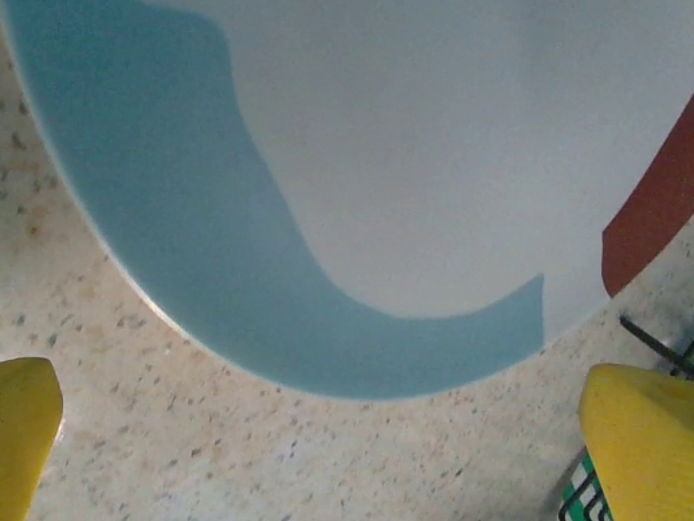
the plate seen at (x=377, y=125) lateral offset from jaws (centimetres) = 1.4 right
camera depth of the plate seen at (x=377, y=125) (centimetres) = 12.6
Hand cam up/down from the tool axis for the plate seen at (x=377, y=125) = up
